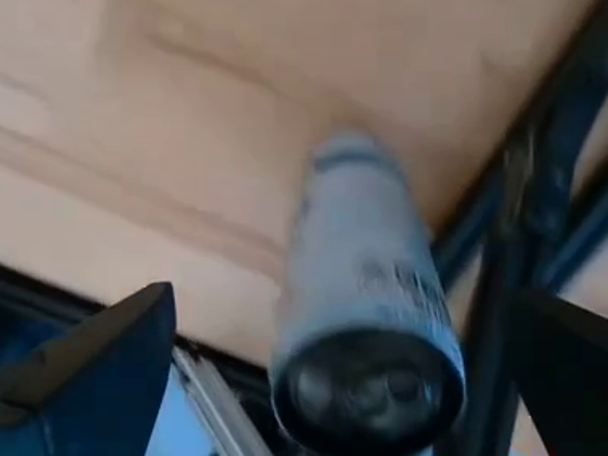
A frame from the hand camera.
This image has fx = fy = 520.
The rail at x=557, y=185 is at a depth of 236 millimeters.
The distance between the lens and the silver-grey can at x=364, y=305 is 145 millimeters.
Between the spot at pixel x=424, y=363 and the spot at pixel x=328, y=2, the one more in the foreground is the spot at pixel x=424, y=363.
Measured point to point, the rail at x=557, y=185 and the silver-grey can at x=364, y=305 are 139 millimeters apart.
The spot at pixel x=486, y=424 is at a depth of 185 millimeters.
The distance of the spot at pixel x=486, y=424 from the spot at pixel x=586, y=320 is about 112 millimeters.
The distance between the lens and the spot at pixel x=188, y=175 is 296 millimeters.
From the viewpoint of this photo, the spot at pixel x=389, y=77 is 262 millimeters away.
